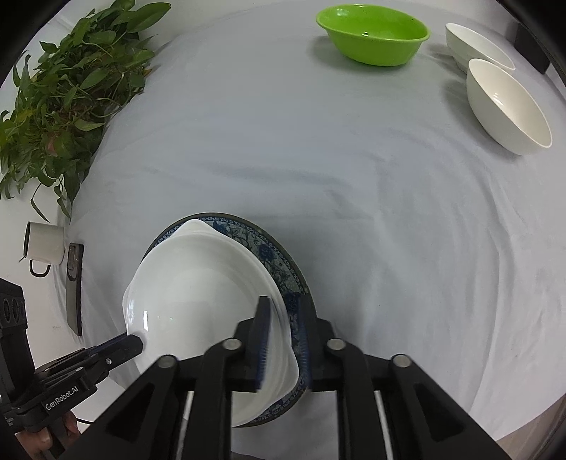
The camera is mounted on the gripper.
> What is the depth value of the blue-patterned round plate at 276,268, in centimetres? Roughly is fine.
approx. 12 cm
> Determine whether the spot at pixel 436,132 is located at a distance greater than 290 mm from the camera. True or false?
false
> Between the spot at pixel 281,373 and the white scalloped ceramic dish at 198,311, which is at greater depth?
the white scalloped ceramic dish at 198,311
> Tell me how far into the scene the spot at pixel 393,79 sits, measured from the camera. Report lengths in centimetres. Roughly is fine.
approx. 17 cm
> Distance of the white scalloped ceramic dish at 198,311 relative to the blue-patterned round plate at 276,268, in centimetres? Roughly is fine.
approx. 6 cm
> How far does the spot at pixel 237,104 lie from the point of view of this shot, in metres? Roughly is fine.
approx. 0.21 m
